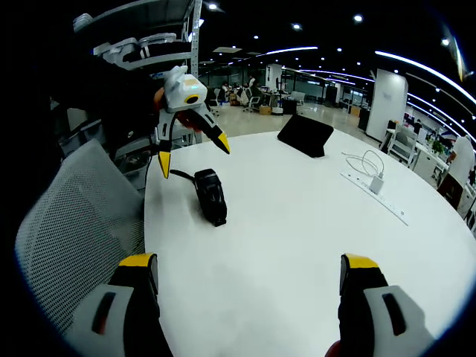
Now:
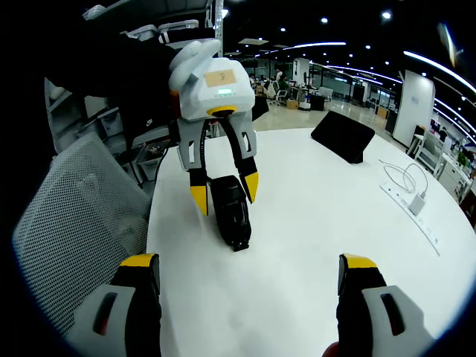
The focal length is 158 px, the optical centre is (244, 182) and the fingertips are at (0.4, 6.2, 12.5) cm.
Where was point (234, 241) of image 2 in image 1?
[214, 218]
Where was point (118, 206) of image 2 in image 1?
[118, 207]
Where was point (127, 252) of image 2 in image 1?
[125, 252]
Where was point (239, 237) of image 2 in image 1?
[218, 214]
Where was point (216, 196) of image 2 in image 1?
[199, 184]
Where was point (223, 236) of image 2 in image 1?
[205, 216]
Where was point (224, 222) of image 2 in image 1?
[206, 204]
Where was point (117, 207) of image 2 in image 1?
[118, 208]
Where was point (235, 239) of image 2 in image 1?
[215, 216]
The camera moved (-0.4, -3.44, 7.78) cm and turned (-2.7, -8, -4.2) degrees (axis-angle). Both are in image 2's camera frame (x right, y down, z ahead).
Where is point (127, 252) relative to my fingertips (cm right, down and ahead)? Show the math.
Match in image 1: (125, 252)
Lens distortion: too large to triangulate
Estimated depth ≈ 19.4 cm
Right of the camera ≈ -19.8 cm
Down from the camera ≈ 11.8 cm
From the fingertips = (right, down, depth) − fingertips = (-19.8, 11.8, 19.4) − (0.4, 6.2, 12.5) = (-20.2, 5.6, 6.9) cm
Between the fingers? no
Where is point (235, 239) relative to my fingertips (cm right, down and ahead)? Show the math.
Match in image 1: (215, 216)
Lens distortion: small
With the camera's turn undone = (215, 216) rotated by (2.7, 8, 4.2) degrees = (235, 206)
Parallax in y = 206 − 239 = -33 px
Pixels from centre = 206 − 182 = 24 px
Depth = (focal length × move down − pixels from centre × move ahead) / parallax = (158 × (-3.44) − 24 × 7.78) / (-33) = (-543.52 − 186.72) / (-33) = -730.24 / (-33) = 22.1 cm
Right of the camera ≈ -1.3 cm
Down from the camera ≈ 8.3 cm
From the fingertips = (right, down, depth) − fingertips = (-1.3, 8.3, 22.1) − (0.4, 6.2, 12.5) = (-1.7, 2.1, 9.6) cm
Between the fingers? no
